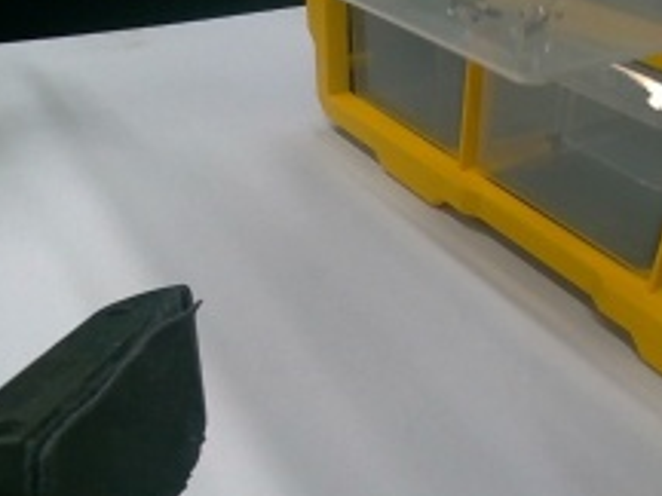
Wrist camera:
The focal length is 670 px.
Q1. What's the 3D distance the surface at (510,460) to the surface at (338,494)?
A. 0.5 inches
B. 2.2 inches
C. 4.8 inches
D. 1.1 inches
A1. B.

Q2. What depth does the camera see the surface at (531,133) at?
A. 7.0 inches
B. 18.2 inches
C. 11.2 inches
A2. C.

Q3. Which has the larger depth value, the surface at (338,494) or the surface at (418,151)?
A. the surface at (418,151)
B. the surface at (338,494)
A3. A.

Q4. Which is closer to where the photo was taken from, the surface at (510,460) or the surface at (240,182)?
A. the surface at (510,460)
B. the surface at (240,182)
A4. A.

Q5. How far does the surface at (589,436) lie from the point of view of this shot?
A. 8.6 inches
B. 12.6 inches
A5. A.

